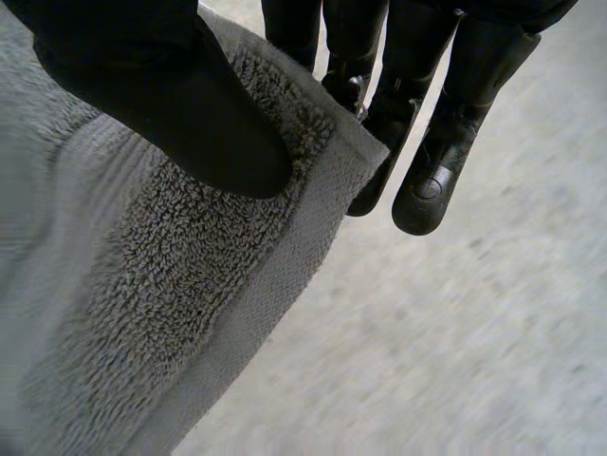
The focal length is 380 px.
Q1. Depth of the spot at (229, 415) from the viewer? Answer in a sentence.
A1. The spot at (229, 415) appears at a camera distance of 0.490 m.

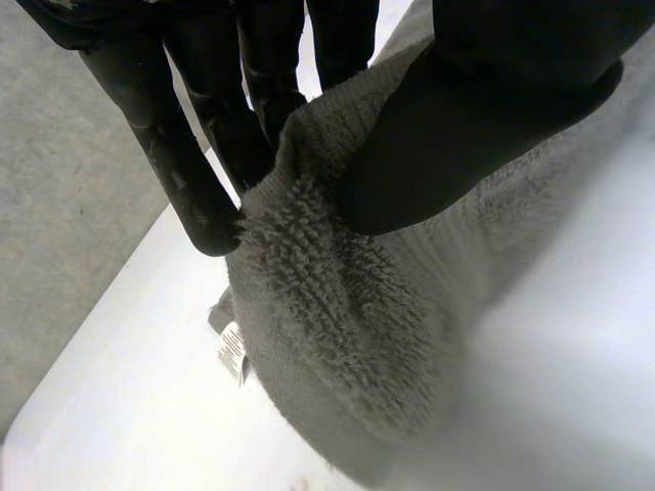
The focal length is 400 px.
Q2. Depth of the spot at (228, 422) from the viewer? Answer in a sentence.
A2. The spot at (228, 422) appears at a camera distance of 0.294 m.

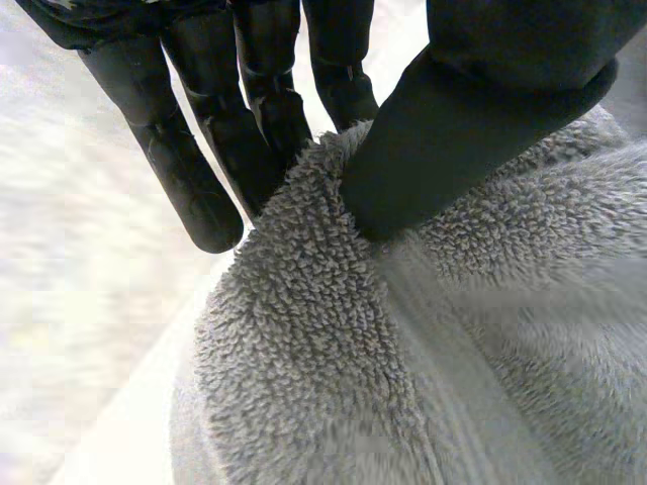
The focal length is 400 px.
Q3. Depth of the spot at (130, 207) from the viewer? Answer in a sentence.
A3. The spot at (130, 207) appears at a camera distance of 0.582 m.

